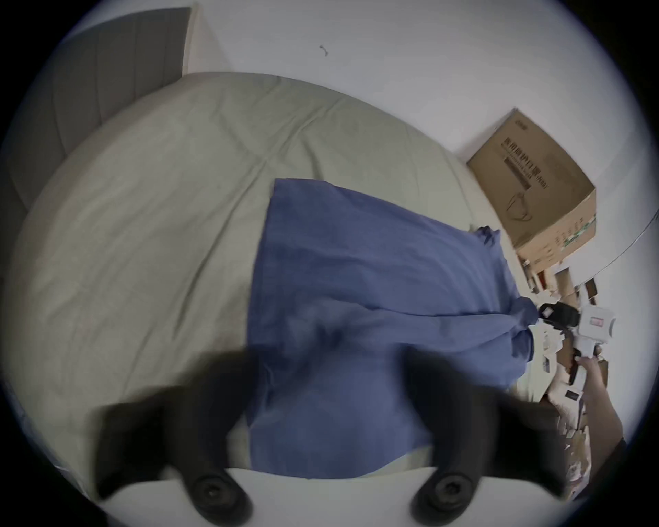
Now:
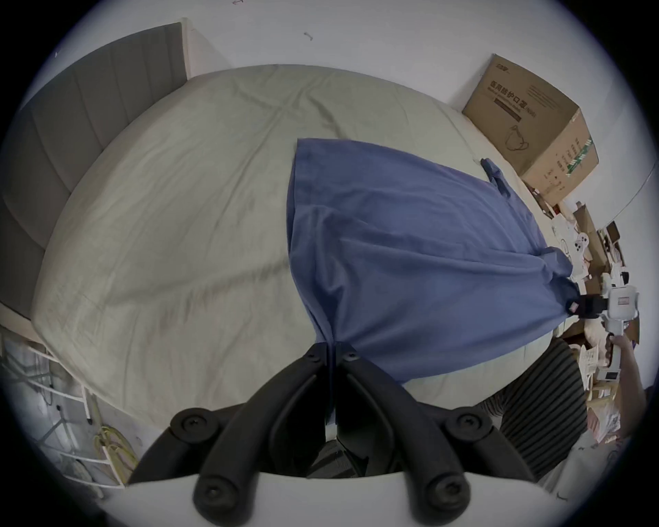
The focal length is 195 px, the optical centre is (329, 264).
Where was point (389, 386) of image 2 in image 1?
on the gripper
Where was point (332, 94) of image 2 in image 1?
[332, 138]
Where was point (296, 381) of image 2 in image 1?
on the gripper
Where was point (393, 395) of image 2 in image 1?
on the gripper
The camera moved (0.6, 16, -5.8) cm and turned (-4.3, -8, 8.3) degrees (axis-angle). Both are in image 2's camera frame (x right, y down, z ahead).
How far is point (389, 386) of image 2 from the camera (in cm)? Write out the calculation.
Same point in image 1: it moves with the camera, so can't triangulate
Estimated depth ≈ 6.3 cm
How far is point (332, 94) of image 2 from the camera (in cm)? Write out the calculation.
Same point in image 1: (332, 138)
Lens distortion: too large to triangulate
Estimated depth ≈ 38.8 cm
